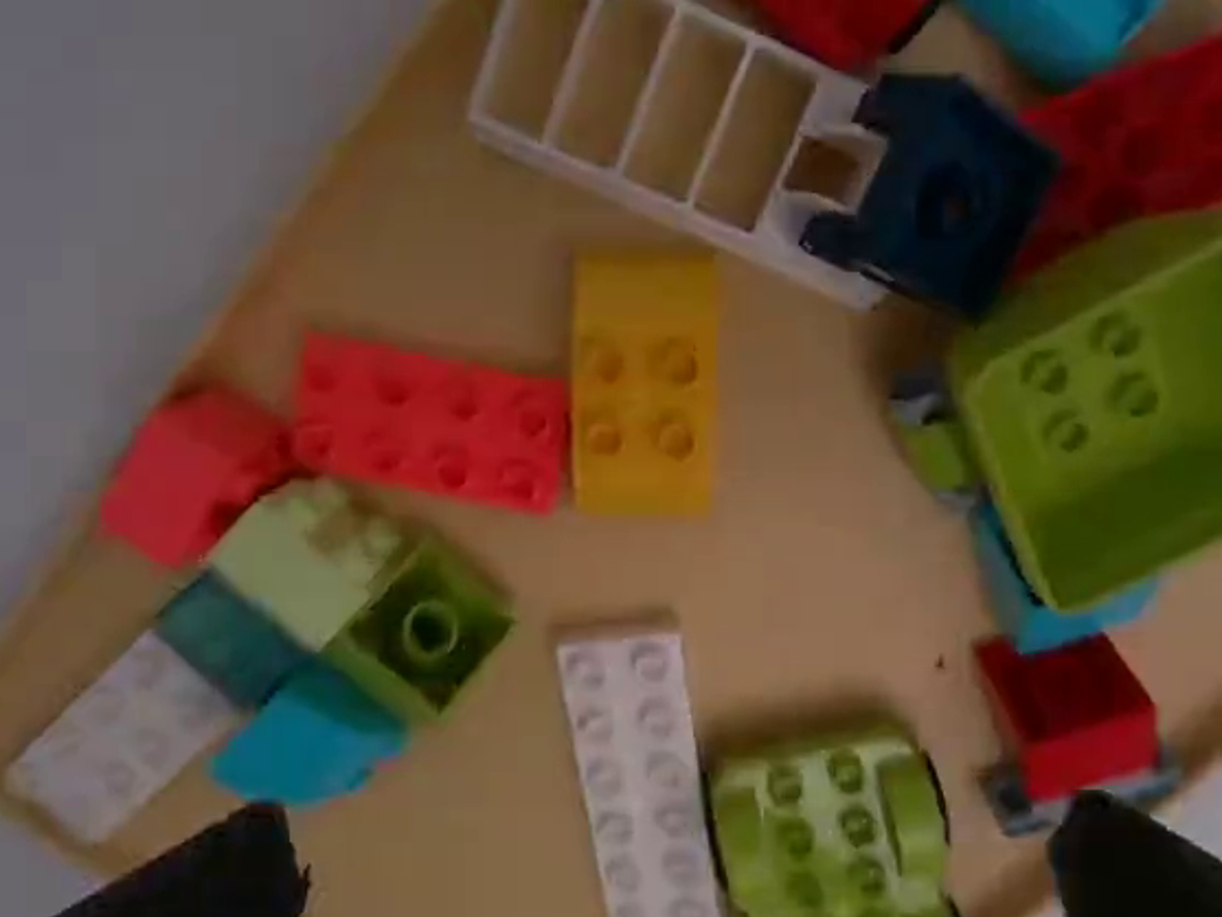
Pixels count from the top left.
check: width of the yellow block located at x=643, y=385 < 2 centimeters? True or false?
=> false
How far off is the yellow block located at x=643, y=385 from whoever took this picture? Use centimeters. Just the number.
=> 19.0
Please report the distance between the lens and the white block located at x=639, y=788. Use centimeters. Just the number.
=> 23.6
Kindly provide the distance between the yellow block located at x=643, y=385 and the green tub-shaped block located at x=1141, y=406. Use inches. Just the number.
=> 4.1
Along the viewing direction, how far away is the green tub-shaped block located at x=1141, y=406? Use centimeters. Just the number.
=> 17.6
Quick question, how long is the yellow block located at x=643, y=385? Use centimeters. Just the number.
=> 6.0
